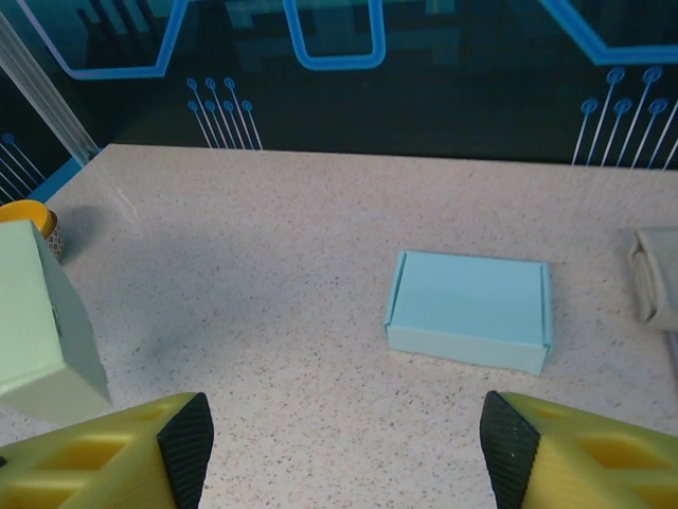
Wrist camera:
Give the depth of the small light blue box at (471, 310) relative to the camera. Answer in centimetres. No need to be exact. 41 cm
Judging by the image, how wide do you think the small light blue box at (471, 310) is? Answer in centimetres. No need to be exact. 15 cm
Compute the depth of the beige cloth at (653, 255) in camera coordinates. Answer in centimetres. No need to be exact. 39 cm
